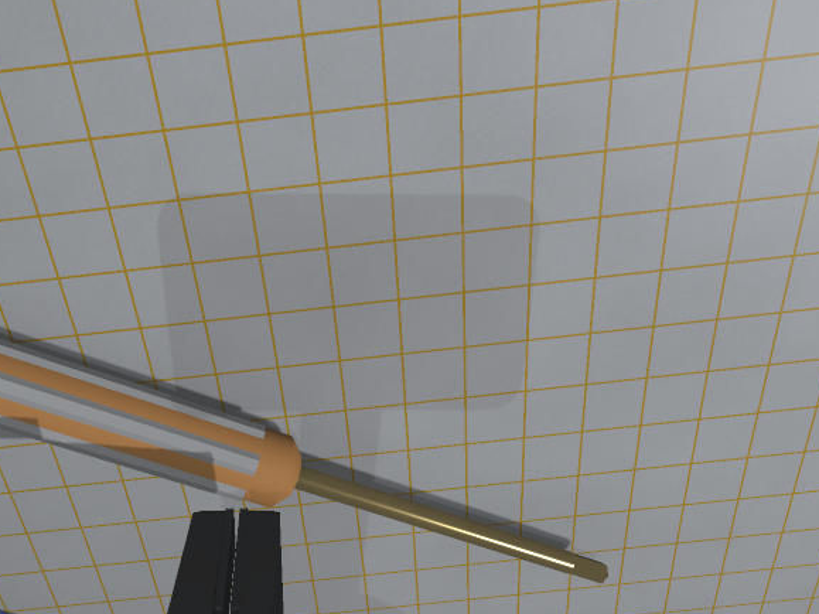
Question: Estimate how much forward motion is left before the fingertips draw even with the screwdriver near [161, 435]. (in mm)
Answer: About 14 mm along the axis.

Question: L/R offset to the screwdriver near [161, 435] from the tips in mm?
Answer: Probably 15 mm to the left.

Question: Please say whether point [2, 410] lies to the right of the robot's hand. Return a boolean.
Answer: False

